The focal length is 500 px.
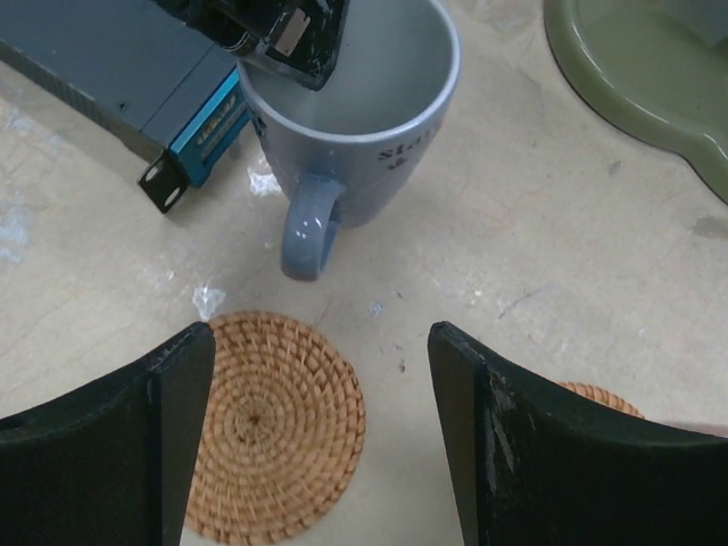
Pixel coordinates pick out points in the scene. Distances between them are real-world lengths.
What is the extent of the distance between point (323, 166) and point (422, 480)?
16.1 centimetres

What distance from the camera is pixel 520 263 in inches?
10.54

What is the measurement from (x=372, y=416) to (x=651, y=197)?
19.5 centimetres

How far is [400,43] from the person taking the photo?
17.6cm

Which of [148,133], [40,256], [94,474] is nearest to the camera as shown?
[94,474]

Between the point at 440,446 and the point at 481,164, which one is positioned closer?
the point at 440,446

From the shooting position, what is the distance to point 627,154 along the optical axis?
28.9 centimetres

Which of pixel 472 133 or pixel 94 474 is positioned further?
pixel 472 133

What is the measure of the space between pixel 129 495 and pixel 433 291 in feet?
0.643

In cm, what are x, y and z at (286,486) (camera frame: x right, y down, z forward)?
(-3.6, 9.9, 22.6)

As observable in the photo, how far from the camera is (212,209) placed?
25.6 centimetres

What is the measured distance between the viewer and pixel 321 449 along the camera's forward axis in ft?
0.757

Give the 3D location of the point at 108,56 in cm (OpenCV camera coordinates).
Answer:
(-12.0, -10.2, 22.3)

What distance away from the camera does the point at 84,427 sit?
6.7 cm

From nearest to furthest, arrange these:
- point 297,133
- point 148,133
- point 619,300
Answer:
point 297,133 → point 148,133 → point 619,300

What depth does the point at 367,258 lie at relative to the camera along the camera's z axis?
25.9cm

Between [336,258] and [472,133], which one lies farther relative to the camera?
[472,133]

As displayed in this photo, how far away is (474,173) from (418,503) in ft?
0.566

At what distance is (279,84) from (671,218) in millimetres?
229

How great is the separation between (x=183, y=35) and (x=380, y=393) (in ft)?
0.645

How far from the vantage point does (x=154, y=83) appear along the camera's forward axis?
8.77 inches

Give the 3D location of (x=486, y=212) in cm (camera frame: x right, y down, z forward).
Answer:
(6.5, -3.3, 27.2)

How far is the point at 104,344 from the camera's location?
0.770 feet
